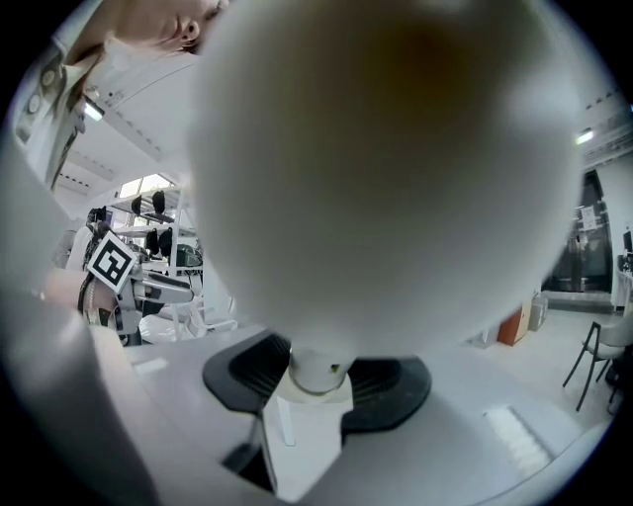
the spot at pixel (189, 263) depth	1314 millimetres
